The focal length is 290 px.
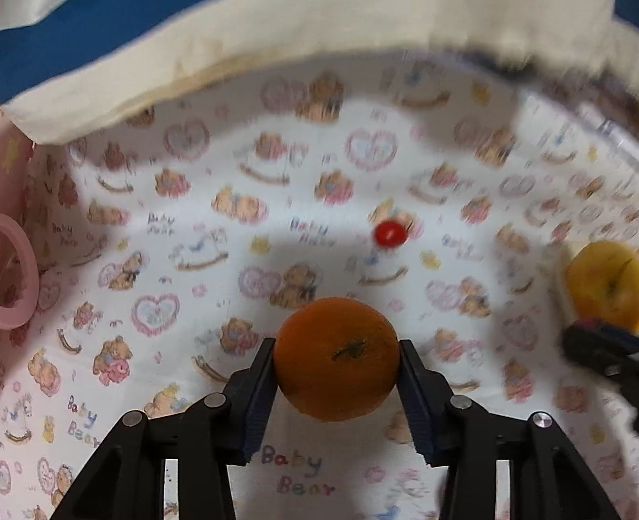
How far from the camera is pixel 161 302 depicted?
0.565ft

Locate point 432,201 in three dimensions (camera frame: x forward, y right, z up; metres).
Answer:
(0.228, 0.095, 0.050)

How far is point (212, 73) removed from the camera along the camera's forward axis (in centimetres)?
11.1

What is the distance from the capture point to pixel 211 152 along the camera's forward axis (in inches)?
7.43

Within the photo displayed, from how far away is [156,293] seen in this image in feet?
0.578

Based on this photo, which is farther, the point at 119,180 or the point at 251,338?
the point at 119,180

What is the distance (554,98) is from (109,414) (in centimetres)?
40.3

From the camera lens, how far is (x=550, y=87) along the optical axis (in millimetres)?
157

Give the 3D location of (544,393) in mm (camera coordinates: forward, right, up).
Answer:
(143, 159, -94)

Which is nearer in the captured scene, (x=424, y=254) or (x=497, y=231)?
(x=424, y=254)

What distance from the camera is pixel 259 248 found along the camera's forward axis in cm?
21.1

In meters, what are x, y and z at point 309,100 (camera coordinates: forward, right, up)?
(0.165, -0.007, 0.102)

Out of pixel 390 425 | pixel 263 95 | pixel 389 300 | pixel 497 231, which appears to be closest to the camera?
pixel 390 425

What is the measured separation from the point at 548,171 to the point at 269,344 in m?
0.248

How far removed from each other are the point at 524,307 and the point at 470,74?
0.186 m

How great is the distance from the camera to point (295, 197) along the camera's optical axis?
0.227 m

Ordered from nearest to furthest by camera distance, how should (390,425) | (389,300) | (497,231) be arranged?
(390,425) → (389,300) → (497,231)

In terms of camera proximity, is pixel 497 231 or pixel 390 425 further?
pixel 497 231

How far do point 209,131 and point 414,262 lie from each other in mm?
180

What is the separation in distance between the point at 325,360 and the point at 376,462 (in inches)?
3.19

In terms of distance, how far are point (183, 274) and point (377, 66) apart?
0.618 feet

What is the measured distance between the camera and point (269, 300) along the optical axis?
0.598 ft

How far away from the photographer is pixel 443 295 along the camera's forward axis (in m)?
0.197
